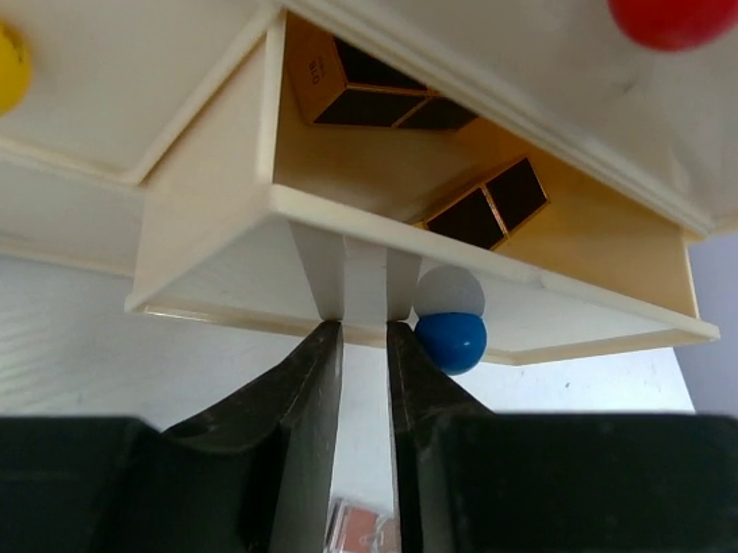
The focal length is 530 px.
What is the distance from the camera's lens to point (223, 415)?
82 mm

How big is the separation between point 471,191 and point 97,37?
0.424ft

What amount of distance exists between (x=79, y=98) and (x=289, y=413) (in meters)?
0.07

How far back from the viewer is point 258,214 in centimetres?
7.8

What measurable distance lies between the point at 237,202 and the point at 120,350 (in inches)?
5.64

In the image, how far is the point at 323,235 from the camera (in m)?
0.09

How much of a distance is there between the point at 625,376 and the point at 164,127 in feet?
1.39

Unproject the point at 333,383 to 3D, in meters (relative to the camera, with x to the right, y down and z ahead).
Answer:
(-0.008, 0.024, 0.120)

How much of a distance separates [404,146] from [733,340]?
486 mm

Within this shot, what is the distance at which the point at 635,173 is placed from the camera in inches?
4.90

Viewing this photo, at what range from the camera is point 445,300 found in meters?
0.13

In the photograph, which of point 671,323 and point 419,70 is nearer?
point 419,70

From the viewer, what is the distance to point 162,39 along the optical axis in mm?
90

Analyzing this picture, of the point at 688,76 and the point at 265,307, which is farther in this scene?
the point at 265,307

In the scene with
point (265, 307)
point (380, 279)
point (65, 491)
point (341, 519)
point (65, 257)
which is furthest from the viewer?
point (341, 519)

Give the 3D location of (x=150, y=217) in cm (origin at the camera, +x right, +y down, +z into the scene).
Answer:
(-5.3, -1.4, 12.9)

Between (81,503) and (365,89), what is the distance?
0.493 ft

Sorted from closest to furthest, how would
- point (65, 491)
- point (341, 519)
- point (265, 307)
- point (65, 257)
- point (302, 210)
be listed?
point (65, 491), point (302, 210), point (265, 307), point (65, 257), point (341, 519)

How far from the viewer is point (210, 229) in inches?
3.70

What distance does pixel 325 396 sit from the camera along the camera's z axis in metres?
0.11

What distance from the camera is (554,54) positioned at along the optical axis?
0.09m

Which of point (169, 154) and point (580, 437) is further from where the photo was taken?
point (169, 154)

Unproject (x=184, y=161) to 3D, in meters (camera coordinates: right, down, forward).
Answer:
(-0.039, -0.024, 0.113)
